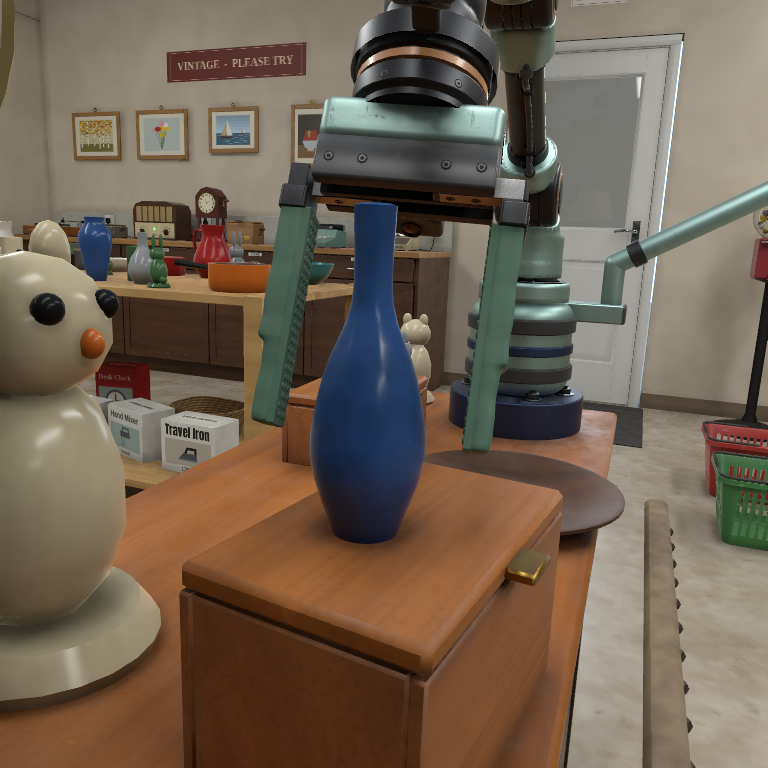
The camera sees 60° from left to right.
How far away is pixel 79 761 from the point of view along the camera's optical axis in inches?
11.85

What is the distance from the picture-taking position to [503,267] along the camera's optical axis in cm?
28.6

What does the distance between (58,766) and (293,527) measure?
14.9cm

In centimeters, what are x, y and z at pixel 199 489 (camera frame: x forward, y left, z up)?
(62.7, 17.3, -9.9)

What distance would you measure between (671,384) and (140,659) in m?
3.987

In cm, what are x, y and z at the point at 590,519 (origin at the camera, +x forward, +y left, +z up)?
(55.7, -17.2, -11.3)

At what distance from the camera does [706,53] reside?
3555 millimetres

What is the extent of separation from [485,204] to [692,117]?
395.3 centimetres

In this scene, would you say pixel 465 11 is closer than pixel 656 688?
Yes

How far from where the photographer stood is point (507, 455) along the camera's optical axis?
2.335ft

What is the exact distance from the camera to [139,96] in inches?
190.95

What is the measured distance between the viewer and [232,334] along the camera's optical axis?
4180 millimetres

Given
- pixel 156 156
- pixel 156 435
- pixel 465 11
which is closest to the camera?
pixel 465 11

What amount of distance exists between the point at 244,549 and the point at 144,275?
184.8cm

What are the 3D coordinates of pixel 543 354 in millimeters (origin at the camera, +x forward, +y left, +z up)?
(823, -196, 36)

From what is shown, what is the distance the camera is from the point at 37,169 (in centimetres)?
516.3

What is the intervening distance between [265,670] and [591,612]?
1.655m

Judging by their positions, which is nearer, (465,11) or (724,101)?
(465,11)

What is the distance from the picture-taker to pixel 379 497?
27.3 cm

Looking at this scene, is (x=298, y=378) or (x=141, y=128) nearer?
(x=298, y=378)

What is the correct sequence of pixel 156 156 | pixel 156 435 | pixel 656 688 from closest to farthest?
pixel 656 688 → pixel 156 435 → pixel 156 156

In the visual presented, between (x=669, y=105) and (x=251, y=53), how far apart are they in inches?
105.03

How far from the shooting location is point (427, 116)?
0.292 metres
